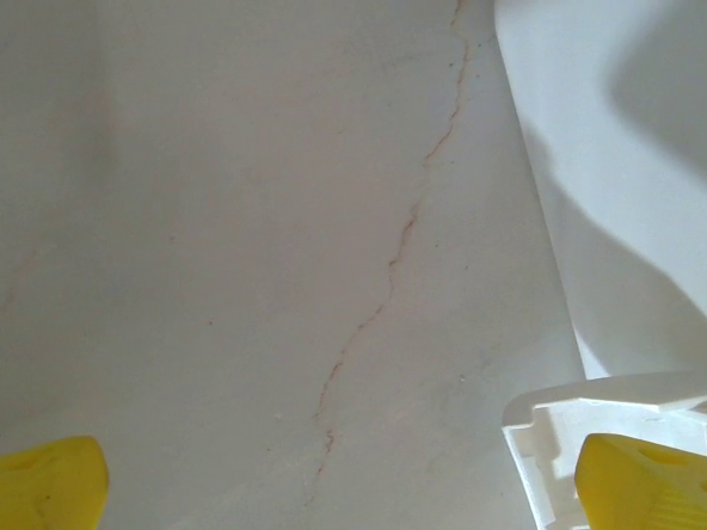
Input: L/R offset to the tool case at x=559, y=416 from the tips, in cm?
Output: Right by 5.7 cm.
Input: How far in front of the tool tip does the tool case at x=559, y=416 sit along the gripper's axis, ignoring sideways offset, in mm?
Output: 26 mm.
